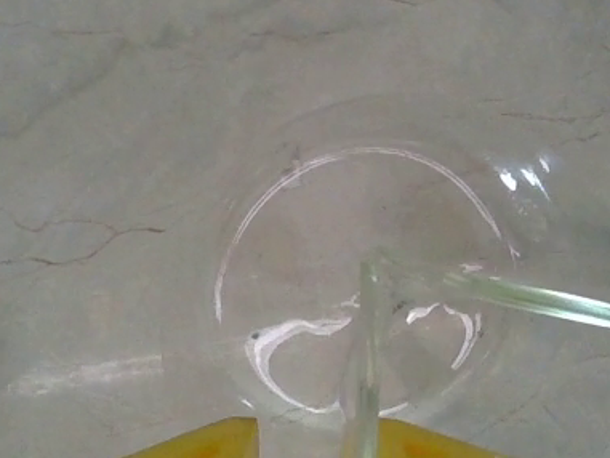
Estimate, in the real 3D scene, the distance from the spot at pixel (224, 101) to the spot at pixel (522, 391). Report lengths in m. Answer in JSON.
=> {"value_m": 0.128}
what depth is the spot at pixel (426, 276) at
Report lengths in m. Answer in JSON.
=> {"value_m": 0.181}
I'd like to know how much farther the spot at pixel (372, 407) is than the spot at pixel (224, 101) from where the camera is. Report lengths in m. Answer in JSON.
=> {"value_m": 0.028}
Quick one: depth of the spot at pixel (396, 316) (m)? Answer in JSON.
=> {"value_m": 0.182}
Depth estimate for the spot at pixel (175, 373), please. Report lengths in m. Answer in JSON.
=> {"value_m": 0.174}
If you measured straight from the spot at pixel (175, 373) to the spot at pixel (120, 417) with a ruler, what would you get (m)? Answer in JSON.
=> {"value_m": 0.019}
